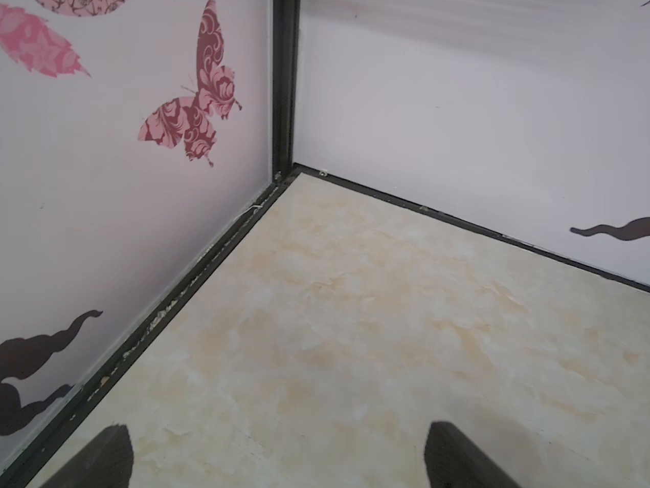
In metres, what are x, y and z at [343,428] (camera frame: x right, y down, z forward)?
(0.016, 0.166, 0.334)

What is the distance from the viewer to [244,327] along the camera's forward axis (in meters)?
0.391

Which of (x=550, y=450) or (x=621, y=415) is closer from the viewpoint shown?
(x=550, y=450)

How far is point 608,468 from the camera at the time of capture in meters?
0.348

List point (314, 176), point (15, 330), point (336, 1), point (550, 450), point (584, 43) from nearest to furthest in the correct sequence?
point (15, 330) < point (550, 450) < point (584, 43) < point (336, 1) < point (314, 176)

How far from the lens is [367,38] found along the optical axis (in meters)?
0.503

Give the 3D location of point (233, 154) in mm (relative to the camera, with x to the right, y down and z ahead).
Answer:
(-144, -130, 520)

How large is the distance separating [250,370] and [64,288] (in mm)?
208

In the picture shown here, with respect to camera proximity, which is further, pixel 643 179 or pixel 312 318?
pixel 643 179

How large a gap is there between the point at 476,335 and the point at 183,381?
33.4cm

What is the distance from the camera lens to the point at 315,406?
1.128 ft

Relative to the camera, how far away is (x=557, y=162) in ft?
1.680

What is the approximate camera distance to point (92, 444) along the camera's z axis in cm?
7.3

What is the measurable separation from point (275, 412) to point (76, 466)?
288mm

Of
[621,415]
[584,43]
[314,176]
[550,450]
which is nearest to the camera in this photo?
[550,450]

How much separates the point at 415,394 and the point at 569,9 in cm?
42.4

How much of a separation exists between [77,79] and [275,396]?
12.88 inches

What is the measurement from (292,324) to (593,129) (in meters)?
0.434

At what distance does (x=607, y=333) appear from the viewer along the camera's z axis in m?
0.456

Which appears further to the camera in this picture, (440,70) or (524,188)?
(524,188)

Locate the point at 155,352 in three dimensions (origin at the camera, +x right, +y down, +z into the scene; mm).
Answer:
(-189, 112, 355)

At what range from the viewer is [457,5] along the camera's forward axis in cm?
45.1

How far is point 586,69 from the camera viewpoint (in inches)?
17.64
